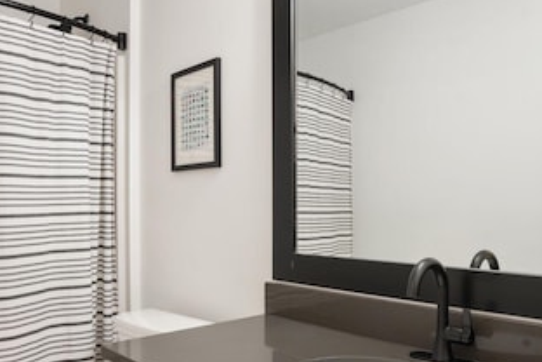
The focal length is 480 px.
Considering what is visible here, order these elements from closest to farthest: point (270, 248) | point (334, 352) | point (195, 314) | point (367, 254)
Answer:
1. point (334, 352)
2. point (367, 254)
3. point (270, 248)
4. point (195, 314)

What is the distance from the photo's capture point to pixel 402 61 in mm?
1318

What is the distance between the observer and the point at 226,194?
5.99ft

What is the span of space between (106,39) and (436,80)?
1676 millimetres

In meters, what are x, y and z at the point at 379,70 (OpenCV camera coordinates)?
(0.30, -0.30, 1.37)

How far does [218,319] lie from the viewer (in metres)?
1.83

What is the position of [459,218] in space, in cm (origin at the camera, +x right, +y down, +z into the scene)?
(46, 9, 118)

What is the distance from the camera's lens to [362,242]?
4.51ft

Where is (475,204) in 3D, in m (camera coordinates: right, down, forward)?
(0.49, 0.06, 1.16)

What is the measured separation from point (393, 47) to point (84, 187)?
1.47m

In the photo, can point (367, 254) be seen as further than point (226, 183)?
No

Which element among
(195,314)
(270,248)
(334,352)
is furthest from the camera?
(195,314)

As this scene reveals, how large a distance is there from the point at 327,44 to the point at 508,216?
730mm

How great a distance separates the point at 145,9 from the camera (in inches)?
91.3

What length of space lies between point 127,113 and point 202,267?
877 millimetres

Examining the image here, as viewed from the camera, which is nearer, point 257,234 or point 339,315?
point 339,315

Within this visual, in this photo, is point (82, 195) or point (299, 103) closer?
point (299, 103)

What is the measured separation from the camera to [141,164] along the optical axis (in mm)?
2322

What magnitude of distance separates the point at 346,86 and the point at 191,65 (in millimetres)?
813

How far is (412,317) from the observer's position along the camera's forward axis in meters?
1.17

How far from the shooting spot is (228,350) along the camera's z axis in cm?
114

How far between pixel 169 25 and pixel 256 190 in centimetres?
92

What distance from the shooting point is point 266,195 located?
5.48 ft
